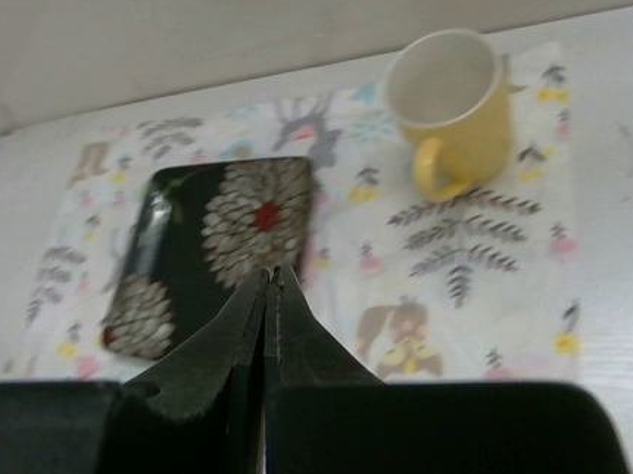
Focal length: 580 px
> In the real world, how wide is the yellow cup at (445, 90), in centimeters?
Best guess: 7.4 centimeters.
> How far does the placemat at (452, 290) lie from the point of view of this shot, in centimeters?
Depth: 41.9 centimeters.
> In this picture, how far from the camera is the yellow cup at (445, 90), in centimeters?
Around 41.8 centimeters.
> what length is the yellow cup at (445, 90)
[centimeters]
That's around 11.3 centimeters.
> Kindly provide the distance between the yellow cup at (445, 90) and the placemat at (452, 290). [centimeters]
About 14.4 centimeters, straight-line.
